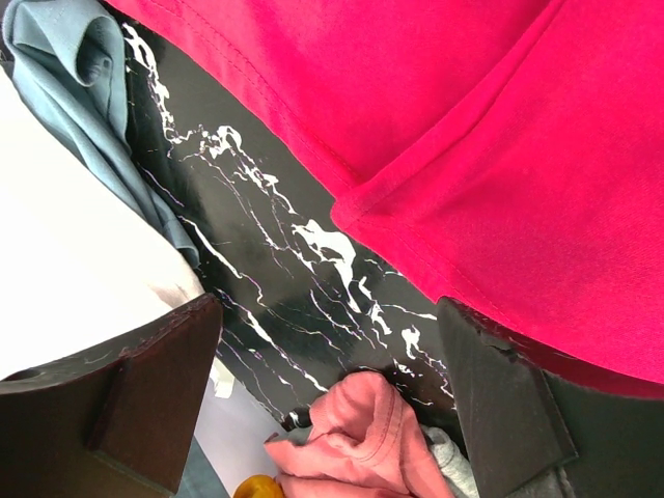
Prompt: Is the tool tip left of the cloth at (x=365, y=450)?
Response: yes

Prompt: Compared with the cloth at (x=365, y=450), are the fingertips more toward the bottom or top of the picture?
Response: top

